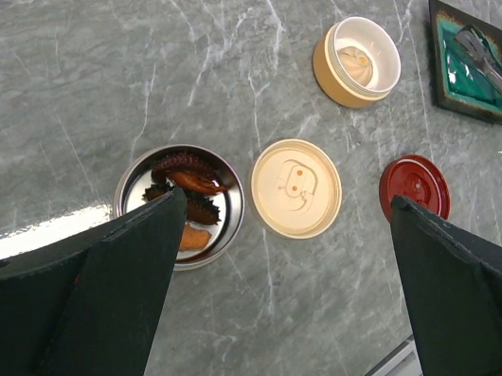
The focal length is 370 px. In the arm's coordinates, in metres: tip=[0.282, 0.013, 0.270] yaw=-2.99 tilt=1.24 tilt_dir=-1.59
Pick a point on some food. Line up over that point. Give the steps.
Food: at (194, 240)
Going straight down, the gripper lands at: (180, 247)
Offset right in the picture ≈ 0.007 m
Offset up in the picture ≈ 0.005 m
Picture right, in the arm's axes = (cos(yaw), sin(yaw)) = (cos(-2.99), sin(-2.99)) = (-0.989, -0.151)
Picture up, in the arm's axes = (-sin(yaw), cos(yaw)) = (0.151, -0.989)
Move = offset right * picture right + offset up * picture up = 0.007 * (-0.989, -0.151) + 0.005 * (0.151, -0.989) = (-0.006, -0.006) m
Target = tip + move = (0.282, 0.013) + (-0.006, -0.006) = (0.276, 0.007) m
Length of the move = sqrt((-0.006)^2 + (-0.006)^2) = 0.008 m
Lined up before moving (within 0.02 m)? 0.008 < 0.02, so yes
